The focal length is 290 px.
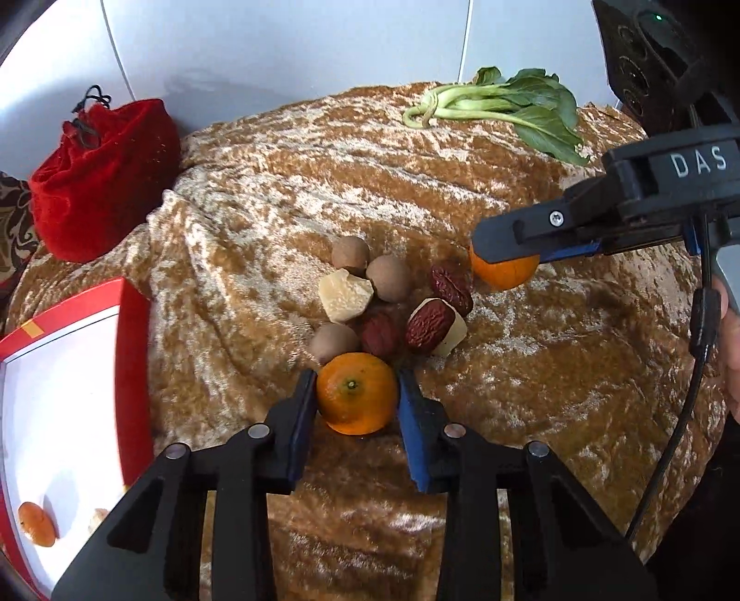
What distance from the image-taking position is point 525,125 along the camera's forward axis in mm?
214

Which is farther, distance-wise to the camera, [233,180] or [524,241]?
[233,180]

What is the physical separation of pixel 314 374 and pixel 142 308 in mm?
117

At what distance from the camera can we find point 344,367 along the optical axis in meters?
0.110

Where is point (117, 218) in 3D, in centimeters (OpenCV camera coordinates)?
(-18.4, -6.5, 15.5)

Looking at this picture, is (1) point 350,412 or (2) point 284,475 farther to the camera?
(1) point 350,412

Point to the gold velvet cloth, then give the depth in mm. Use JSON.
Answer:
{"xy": [259, 194], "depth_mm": 183}

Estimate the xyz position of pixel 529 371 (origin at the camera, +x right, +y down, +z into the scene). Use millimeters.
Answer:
(91, 35, 126)

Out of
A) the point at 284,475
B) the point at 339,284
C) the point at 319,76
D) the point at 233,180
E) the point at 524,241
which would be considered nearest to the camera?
the point at 284,475

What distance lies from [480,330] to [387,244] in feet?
0.238

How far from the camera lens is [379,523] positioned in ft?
0.299

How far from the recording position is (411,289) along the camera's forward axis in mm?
150

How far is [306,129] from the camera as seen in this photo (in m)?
0.221

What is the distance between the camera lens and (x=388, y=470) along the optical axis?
0.106m

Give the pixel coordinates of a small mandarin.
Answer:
(37, 525)

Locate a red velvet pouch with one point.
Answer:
(102, 180)

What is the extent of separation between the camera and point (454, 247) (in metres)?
0.165

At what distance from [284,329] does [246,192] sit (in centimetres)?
11.2

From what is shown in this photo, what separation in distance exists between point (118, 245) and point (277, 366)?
17.0 centimetres

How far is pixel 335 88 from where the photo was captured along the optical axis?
0.258m
